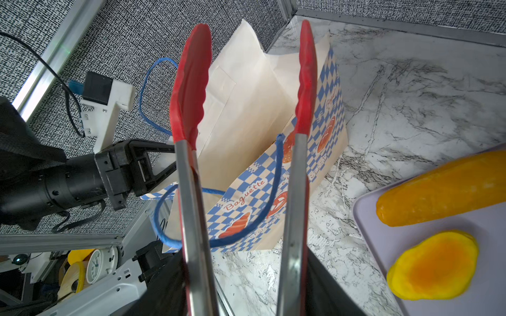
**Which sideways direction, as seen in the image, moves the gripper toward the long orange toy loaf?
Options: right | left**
right

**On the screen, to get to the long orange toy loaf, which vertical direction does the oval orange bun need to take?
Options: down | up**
up

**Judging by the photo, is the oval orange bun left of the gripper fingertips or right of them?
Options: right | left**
right

